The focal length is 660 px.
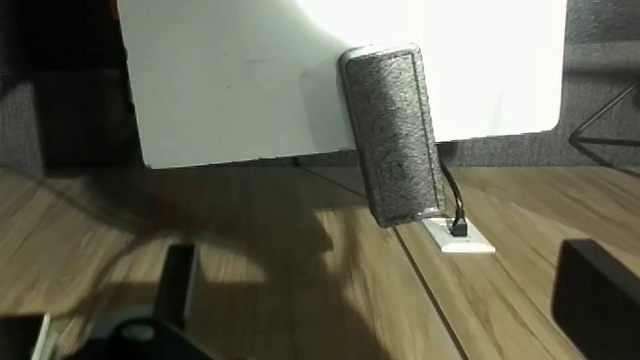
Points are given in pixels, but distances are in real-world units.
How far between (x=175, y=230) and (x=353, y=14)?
76.3 cm

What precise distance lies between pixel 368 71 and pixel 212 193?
3.065ft

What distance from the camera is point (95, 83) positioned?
146.4cm

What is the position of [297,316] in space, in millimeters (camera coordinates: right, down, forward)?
(-31, 178, 846)

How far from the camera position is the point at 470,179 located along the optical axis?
1.48 m

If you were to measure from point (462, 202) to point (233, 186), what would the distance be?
0.47 metres

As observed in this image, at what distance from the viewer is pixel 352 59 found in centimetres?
45.2

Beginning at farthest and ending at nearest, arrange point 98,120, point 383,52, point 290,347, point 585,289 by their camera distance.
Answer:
point 98,120
point 290,347
point 383,52
point 585,289

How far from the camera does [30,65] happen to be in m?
0.50

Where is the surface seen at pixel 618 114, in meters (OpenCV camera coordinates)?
(0.673, -0.147, 1.560)

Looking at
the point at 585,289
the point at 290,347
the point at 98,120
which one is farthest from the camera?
the point at 98,120

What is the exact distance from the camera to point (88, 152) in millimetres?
1511

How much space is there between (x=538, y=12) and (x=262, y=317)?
52.6 cm

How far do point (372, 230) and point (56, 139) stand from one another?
0.81 meters

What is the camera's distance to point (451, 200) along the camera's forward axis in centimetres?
133.1

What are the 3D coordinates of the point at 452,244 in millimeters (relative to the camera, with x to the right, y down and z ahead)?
(216, 107, 1099)

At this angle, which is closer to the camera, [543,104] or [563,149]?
[543,104]

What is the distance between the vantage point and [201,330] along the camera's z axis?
803 mm

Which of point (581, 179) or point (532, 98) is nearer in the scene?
point (532, 98)

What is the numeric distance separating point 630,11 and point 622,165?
1170mm

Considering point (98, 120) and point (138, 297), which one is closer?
point (138, 297)

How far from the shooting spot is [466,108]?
47.9 centimetres

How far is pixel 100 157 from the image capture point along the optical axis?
4.969 feet
